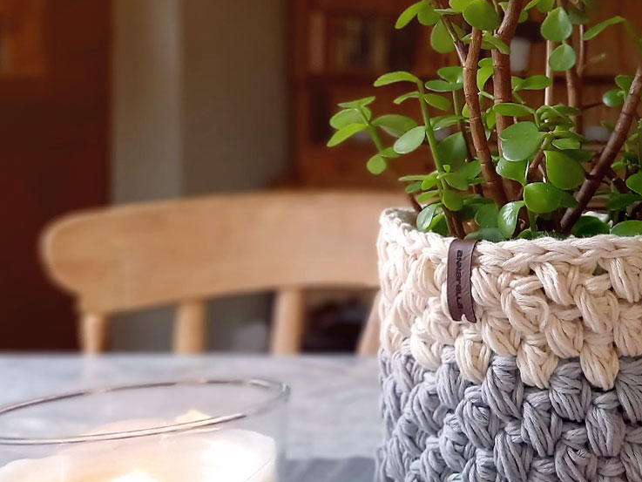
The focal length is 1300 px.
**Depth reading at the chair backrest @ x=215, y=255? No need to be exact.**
42 inches

